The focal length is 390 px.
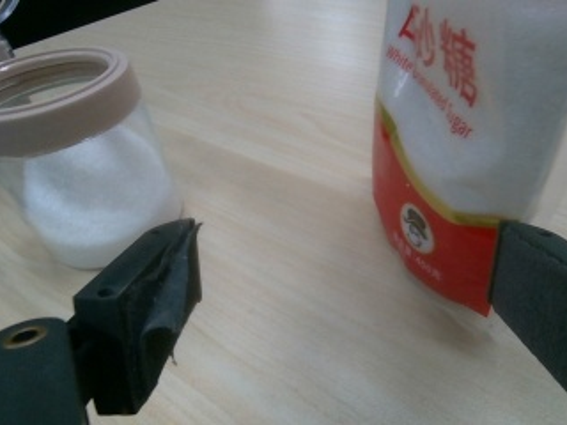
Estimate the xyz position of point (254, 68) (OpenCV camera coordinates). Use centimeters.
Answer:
(-3.0, -15.1, 40.5)

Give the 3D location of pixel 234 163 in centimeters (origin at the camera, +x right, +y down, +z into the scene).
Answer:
(-3.4, -3.5, 27.8)

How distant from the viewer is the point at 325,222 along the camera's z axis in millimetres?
222

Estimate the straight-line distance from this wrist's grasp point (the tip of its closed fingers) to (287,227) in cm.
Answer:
11.2

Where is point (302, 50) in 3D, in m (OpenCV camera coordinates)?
(0.021, -0.180, 0.426)

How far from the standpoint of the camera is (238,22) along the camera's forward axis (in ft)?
1.714

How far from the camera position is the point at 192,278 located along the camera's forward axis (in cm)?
9.1

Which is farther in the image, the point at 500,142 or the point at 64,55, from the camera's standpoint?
the point at 64,55

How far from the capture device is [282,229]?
0.731ft

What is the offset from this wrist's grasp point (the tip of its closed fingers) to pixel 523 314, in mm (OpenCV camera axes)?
(38, 16, -29)

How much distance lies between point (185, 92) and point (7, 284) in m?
0.229

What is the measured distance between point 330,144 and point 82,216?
16.9 centimetres

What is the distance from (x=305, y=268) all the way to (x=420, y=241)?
0.220 feet

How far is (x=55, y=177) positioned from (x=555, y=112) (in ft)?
0.600

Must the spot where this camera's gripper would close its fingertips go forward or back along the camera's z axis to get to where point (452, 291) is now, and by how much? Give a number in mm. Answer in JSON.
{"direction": "forward", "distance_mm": 39}

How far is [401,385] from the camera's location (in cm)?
15.0

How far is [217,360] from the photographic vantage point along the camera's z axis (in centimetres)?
16.8

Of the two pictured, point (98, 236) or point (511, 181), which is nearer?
point (511, 181)

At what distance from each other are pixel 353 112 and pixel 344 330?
19.9 centimetres

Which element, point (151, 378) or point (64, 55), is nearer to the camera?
point (151, 378)

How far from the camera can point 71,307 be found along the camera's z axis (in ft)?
0.658

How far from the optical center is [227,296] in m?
0.193

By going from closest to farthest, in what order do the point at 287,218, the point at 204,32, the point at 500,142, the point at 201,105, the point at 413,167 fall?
the point at 500,142
the point at 413,167
the point at 287,218
the point at 201,105
the point at 204,32

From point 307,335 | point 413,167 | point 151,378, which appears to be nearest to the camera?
point 151,378

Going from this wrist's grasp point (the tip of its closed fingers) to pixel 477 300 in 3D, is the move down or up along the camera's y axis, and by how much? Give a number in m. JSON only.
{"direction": "down", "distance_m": 0.027}

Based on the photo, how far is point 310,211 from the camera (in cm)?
23.1

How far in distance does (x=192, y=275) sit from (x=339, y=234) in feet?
0.439
